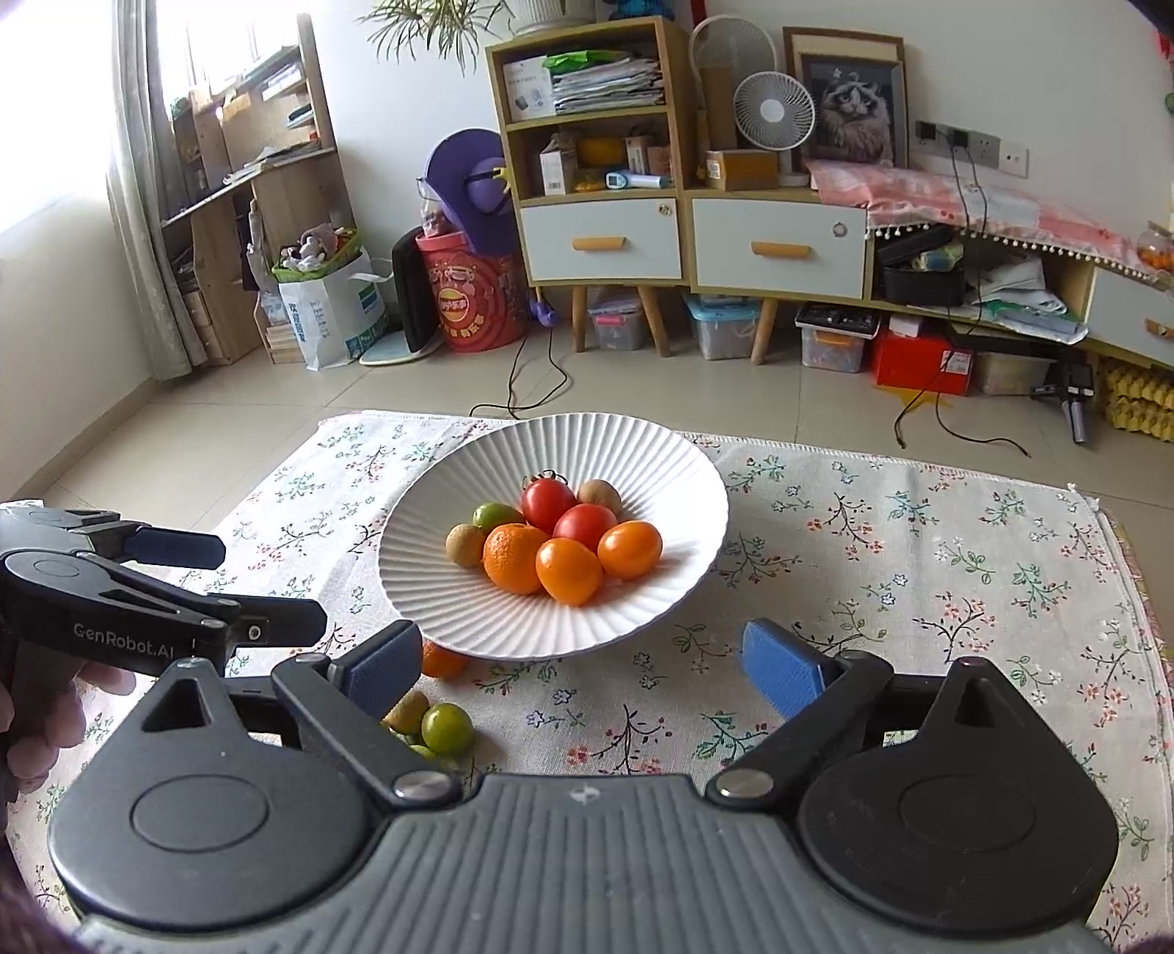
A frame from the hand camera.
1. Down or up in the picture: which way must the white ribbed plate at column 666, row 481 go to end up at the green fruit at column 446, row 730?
Down.
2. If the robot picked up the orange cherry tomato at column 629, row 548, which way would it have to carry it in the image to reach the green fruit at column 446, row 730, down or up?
Down.
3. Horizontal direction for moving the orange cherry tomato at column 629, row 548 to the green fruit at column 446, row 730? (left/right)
Left.
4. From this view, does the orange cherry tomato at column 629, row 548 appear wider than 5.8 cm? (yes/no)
No.
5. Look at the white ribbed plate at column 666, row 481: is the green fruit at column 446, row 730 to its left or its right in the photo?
Left.
